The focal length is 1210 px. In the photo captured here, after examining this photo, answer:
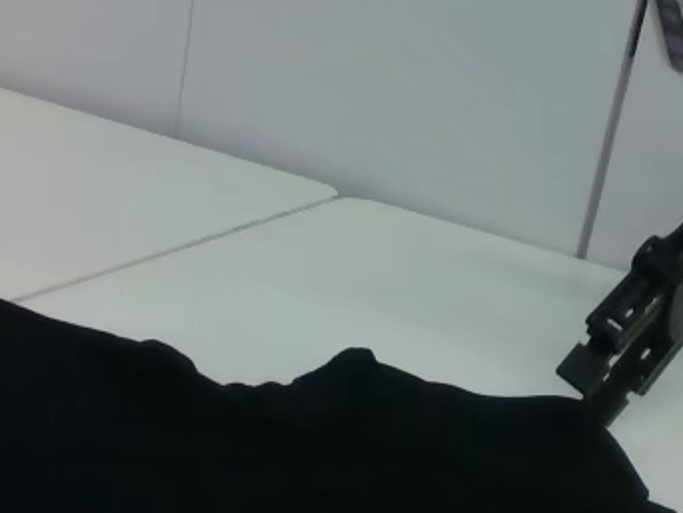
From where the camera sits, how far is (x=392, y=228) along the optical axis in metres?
0.937

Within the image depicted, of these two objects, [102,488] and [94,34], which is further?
[94,34]

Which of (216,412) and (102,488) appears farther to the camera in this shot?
(216,412)

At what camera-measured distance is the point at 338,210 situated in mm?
961

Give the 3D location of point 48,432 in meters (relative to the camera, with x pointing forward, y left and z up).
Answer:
(0.510, 0.122, -0.073)

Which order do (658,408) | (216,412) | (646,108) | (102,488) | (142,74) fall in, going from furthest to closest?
(142,74)
(646,108)
(658,408)
(216,412)
(102,488)

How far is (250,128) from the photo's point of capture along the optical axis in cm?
105.0

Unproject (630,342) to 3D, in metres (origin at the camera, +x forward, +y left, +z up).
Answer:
(0.609, -0.145, -0.043)

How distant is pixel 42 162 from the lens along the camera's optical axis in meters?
0.919

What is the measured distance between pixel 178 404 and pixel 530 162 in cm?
47.5

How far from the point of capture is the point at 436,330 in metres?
0.728

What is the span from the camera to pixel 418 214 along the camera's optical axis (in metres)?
0.992

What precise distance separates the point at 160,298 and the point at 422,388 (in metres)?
0.170

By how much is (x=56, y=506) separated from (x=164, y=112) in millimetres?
665

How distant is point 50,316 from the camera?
0.640m

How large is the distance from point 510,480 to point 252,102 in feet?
1.908

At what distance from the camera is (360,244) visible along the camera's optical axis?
2.883ft

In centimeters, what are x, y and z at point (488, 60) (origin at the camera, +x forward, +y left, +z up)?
(94.4, -11.4, 15.2)

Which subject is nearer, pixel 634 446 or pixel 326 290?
pixel 634 446

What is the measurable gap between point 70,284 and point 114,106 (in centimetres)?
44.2

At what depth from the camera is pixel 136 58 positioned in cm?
108.1

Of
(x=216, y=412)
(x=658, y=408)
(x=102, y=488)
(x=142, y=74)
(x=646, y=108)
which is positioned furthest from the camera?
(x=142, y=74)

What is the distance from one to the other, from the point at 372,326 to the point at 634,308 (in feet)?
0.553
